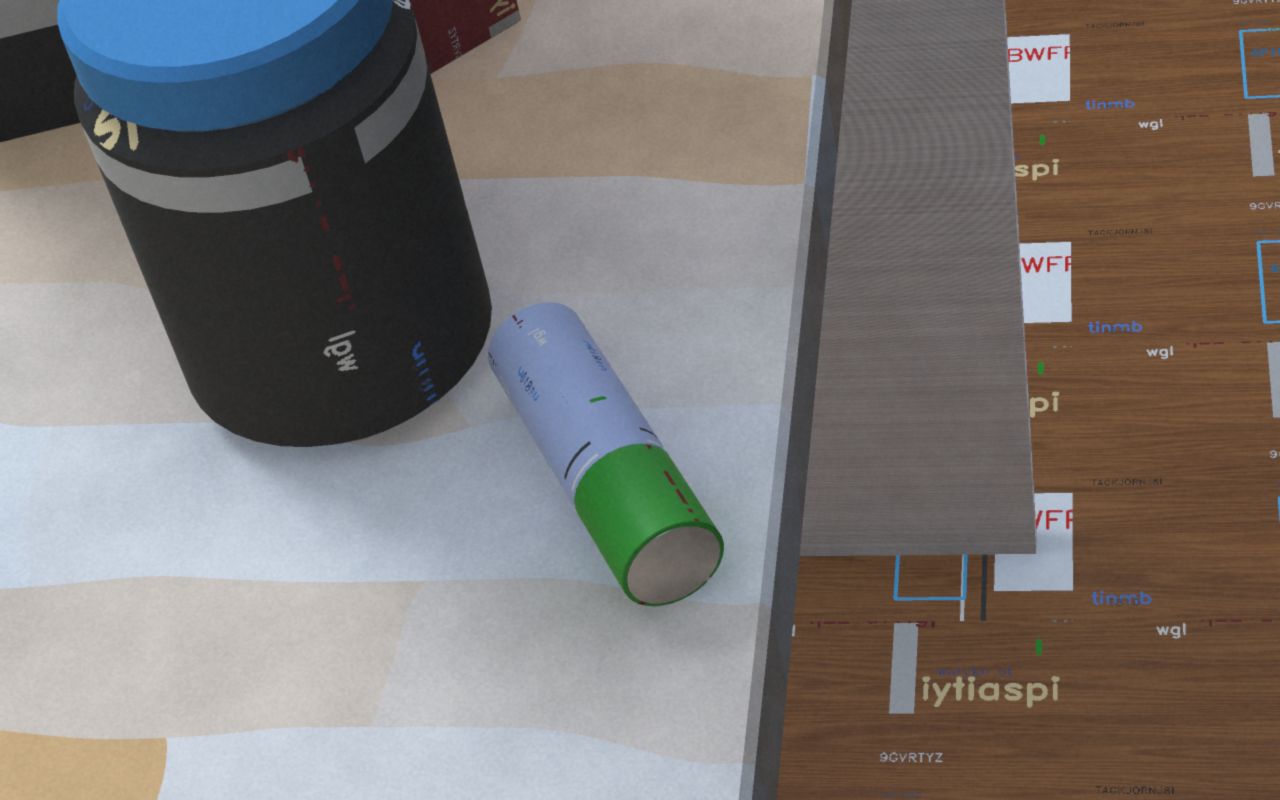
Seen from the camera, the battery lies at a depth of 18 inches.
